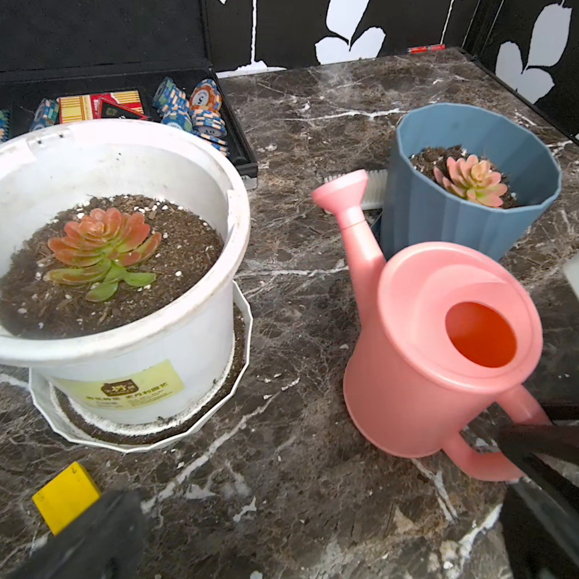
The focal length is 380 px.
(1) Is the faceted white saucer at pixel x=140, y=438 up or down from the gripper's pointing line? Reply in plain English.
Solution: For pointing at the faceted white saucer at pixel x=140, y=438, the required vertical shift in the gripper's frame is down.
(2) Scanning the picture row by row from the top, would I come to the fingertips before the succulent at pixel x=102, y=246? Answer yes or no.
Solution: No.
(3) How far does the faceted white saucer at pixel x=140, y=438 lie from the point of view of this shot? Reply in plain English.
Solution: Roughly 27.3 cm.
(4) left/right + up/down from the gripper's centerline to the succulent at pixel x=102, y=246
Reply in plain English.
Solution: About 13.1 cm to the left and 0.7 cm up.
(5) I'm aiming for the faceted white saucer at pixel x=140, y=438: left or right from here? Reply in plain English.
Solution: Left, I think.
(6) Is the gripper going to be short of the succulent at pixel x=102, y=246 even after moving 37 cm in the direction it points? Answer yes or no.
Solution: No.
